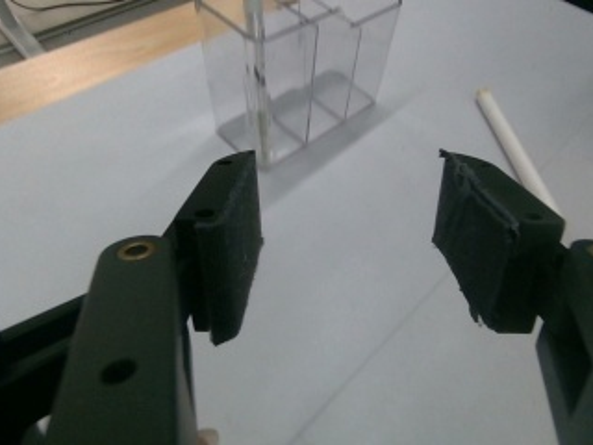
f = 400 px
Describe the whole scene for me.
Two black gripper jaws are open above a pale, flat surface. A clear plastic container with compartments stands near the back with a thin upright stick at it, and a white stick lies on the right. A strip of light wood shows at the upper left.

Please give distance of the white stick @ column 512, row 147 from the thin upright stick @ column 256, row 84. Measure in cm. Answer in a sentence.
The distance of the white stick @ column 512, row 147 from the thin upright stick @ column 256, row 84 is about 20.2 cm.

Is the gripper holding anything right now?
No, the gripper's jaws are open and there is nothing between them.

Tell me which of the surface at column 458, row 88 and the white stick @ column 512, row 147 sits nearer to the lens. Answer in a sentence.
Comparing the surface at column 458, row 88 and the white stick @ column 512, row 147, the smaller distance from the camera belongs to the white stick @ column 512, row 147.

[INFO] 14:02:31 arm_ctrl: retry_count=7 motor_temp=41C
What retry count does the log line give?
7

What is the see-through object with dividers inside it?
A clear plastic organizer

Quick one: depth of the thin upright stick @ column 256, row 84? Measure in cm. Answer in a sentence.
The estimated depth of the thin upright stick @ column 256, row 84 from the camera is 22.9 cm.

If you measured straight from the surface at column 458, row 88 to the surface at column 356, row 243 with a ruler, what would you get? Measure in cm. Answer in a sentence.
The surface at column 356, row 243 lies at a distance from the surface at column 458, row 88 of about 19.9 cm.

